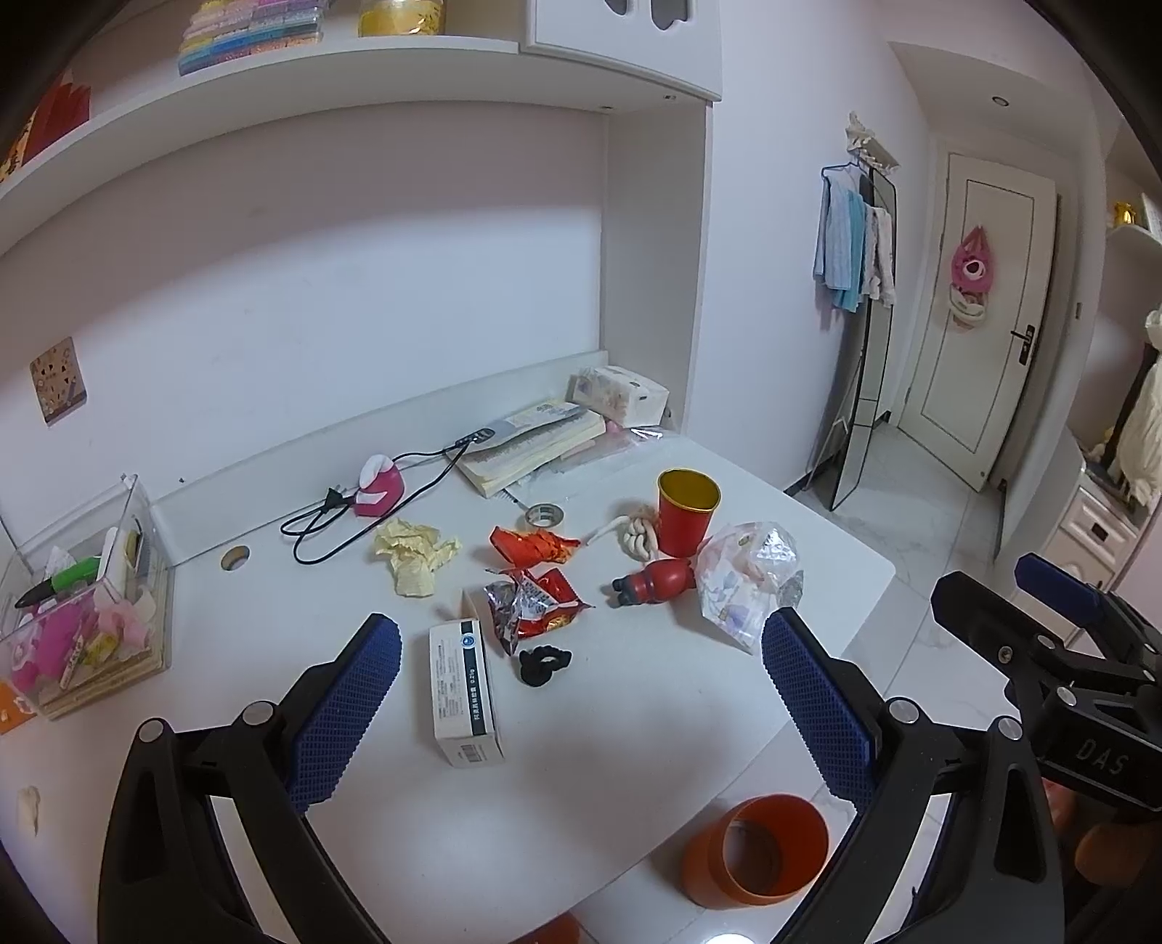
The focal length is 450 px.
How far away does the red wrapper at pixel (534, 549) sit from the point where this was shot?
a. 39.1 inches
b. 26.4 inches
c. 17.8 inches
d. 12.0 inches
c. 17.8 inches
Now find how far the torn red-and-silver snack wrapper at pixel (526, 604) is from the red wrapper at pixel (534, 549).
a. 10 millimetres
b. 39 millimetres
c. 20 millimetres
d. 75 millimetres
d. 75 millimetres
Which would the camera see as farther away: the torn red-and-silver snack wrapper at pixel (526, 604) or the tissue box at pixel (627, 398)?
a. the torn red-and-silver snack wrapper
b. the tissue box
b. the tissue box
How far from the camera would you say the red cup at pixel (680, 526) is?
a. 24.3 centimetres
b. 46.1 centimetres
b. 46.1 centimetres
